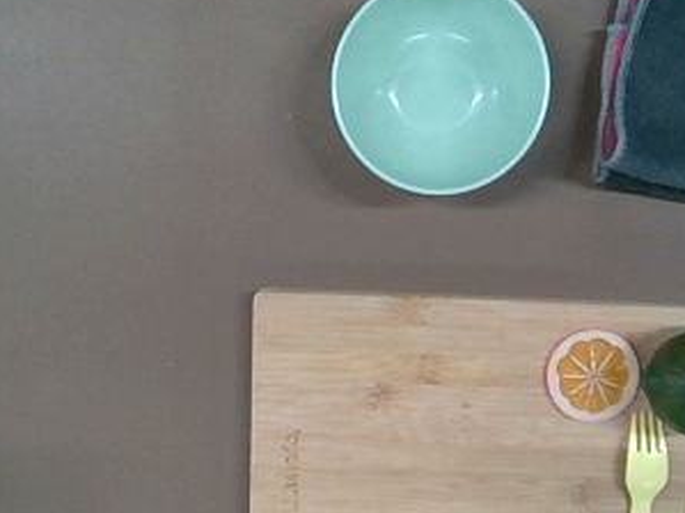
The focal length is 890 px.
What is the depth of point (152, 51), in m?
0.540
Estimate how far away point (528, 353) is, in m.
0.545
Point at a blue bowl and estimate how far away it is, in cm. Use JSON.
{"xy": [443, 76], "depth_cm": 51.9}
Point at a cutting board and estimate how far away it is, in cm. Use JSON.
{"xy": [427, 500], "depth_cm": 56.2}
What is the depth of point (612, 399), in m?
0.544
